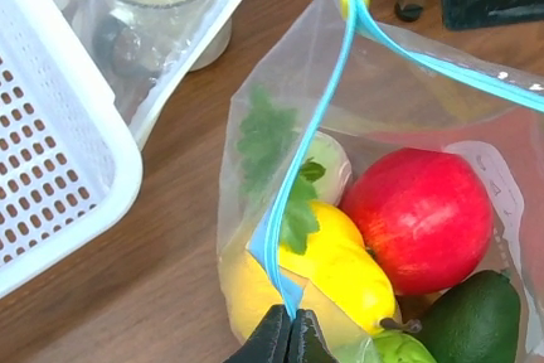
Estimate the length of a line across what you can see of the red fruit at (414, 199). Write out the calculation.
Physical size ~ 7.4 cm
Endpoints: (386, 155), (465, 278)
Apparent size = sqrt((465 - 386)**2 + (278 - 155)**2) = 146 px
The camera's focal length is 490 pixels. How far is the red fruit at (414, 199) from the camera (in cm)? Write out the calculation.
Depth = focal length * physical size / apparent size = 490 * 7.4 / 146 = 24.8 cm
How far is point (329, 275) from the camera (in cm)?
20.5
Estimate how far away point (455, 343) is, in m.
0.240
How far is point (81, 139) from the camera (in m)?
0.317
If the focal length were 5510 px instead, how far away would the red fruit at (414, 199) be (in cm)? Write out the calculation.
Depth = focal length * physical size / apparent size = 5510 * 7.4 / 146 = 279.3 cm
